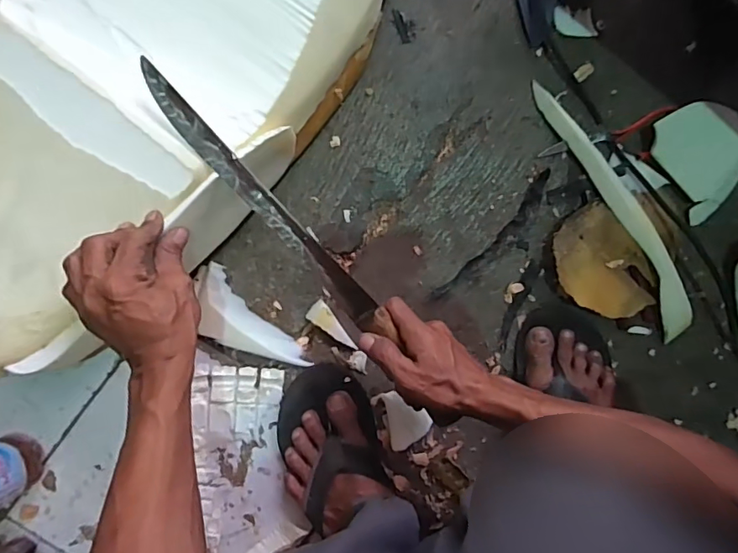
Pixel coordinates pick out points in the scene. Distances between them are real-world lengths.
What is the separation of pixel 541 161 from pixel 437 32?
0.605 feet

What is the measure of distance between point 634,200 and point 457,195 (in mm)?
194

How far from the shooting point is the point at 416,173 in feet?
1.897

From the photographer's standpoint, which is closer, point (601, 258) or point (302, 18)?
point (302, 18)

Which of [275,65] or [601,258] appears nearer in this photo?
[275,65]

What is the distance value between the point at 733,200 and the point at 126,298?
0.628m

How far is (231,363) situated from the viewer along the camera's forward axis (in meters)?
0.611

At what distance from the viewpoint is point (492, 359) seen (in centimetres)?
59.4

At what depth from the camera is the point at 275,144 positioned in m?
0.499

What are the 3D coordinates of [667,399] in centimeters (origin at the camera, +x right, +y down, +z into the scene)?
(36.7, 15.2, 59.2)

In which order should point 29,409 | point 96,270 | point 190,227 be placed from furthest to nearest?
point 29,409 > point 190,227 > point 96,270

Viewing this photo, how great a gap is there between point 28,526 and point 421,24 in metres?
0.721

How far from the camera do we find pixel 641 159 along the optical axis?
554 mm

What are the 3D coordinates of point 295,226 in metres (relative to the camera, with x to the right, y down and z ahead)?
(-0.066, -0.046, 0.474)

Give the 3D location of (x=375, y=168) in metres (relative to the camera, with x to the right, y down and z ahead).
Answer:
(0.009, -0.123, 0.579)

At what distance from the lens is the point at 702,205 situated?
0.545m

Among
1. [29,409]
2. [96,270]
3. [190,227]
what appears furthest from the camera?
[29,409]

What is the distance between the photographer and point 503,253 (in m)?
0.581

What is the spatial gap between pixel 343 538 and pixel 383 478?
17.4cm

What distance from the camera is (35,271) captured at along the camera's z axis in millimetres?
502

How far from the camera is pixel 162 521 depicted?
38.2 cm

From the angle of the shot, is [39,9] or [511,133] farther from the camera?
[511,133]

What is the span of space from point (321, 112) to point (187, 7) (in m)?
0.148
